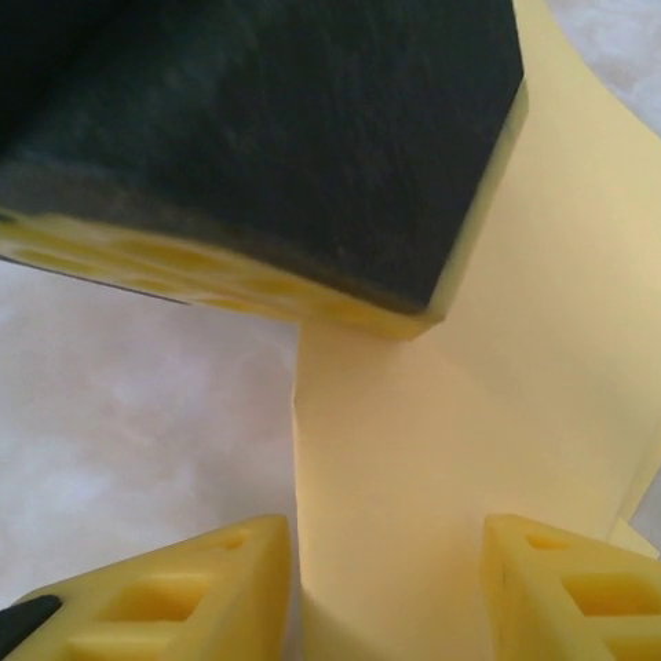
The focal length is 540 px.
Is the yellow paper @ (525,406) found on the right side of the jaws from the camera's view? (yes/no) yes
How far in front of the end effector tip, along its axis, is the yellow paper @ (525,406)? 4.3 centimeters
